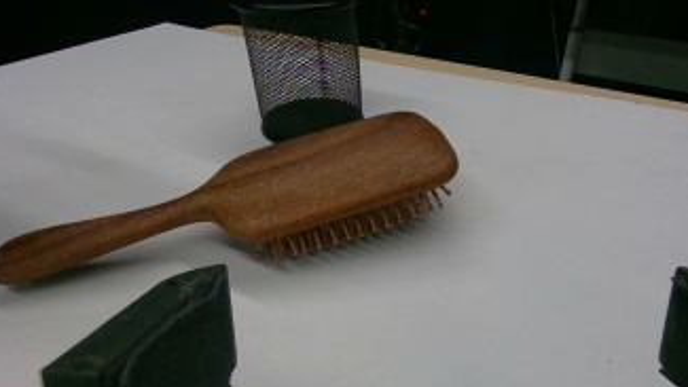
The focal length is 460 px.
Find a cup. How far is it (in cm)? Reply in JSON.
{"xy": [299, 32], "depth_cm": 29.4}
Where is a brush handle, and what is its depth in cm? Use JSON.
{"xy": [51, 248], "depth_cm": 22.0}
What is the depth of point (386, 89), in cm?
43.6
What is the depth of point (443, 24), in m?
1.964
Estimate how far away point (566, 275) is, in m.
0.239
